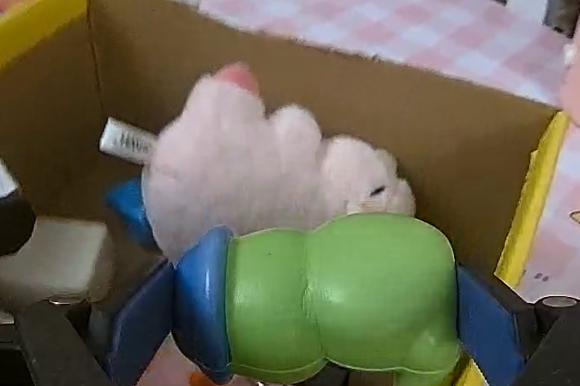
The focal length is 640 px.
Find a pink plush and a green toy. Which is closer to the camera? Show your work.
Pink plush: at (230, 165), depth ≈ 22.6 cm
Green toy: at (363, 289), depth ≈ 12.7 cm
Comparison: 12.7 < 22.6
Closer: green toy
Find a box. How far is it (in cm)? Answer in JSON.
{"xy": [86, 54], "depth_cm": 31.4}
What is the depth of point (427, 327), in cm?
12.5
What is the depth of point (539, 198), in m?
0.187
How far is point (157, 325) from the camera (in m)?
0.121
